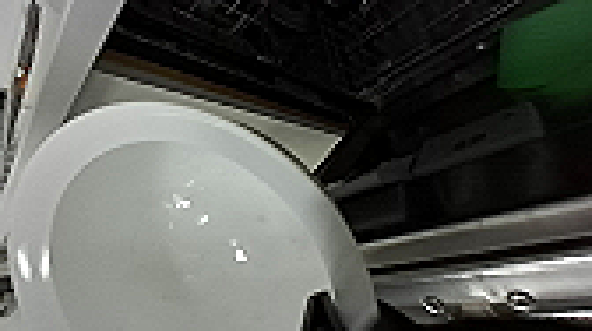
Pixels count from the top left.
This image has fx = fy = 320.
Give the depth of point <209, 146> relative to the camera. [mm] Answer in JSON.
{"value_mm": 108}
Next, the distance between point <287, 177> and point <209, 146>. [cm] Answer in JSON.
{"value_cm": 3.0}
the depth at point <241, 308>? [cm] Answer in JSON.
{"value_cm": 14.8}
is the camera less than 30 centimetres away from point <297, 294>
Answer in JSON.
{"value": true}
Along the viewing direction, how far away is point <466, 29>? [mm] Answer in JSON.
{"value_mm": 589}
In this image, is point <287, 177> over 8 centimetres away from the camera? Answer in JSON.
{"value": true}
